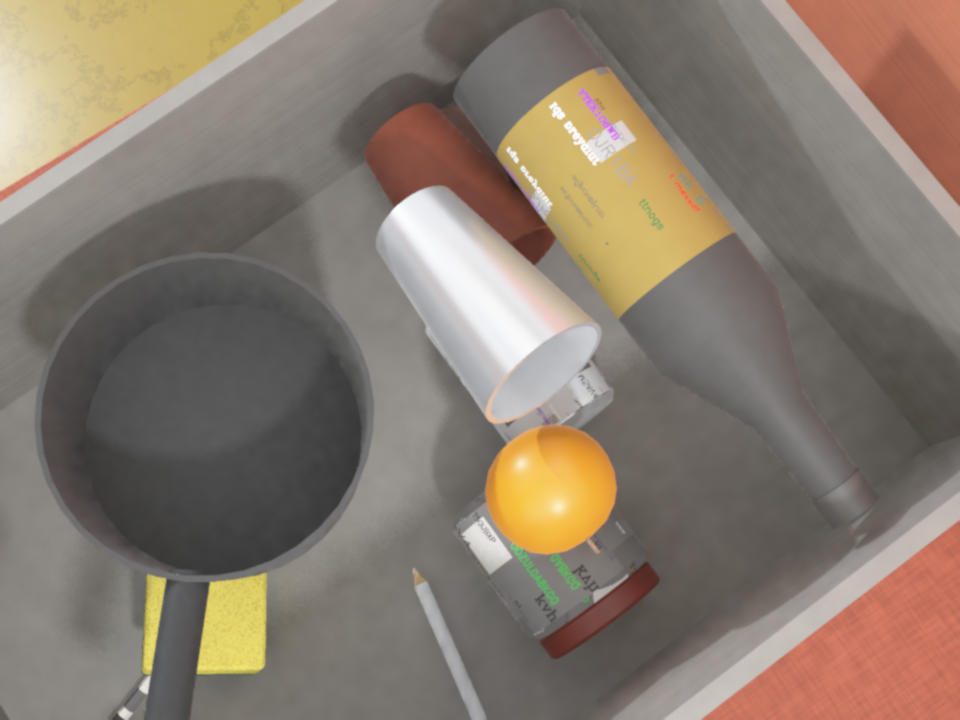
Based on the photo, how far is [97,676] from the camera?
30.07 inches

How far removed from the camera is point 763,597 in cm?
67.6

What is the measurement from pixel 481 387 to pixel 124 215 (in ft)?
0.77

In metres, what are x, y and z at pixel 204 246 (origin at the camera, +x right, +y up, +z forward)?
(-0.179, 0.074, 0.779)

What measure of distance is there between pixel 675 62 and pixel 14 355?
17.69 inches

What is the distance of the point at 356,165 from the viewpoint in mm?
825

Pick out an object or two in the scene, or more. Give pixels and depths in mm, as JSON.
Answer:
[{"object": "pot", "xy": [203, 433], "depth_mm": 699}, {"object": "bottle", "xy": [653, 244], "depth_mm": 597}]

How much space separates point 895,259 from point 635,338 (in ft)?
0.52

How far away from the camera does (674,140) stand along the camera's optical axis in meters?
0.83

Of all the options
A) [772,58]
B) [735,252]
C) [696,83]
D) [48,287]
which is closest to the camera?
[735,252]

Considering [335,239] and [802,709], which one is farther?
[335,239]

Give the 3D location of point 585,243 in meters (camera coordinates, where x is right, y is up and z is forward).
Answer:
(0.054, 0.060, 0.615)

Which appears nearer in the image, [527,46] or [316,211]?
[527,46]

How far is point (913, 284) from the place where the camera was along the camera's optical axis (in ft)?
2.17

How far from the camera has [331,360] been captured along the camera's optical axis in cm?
71.6

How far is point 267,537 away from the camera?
0.69 meters

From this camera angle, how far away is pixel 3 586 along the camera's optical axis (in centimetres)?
77.5

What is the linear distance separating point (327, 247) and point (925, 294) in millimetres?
385
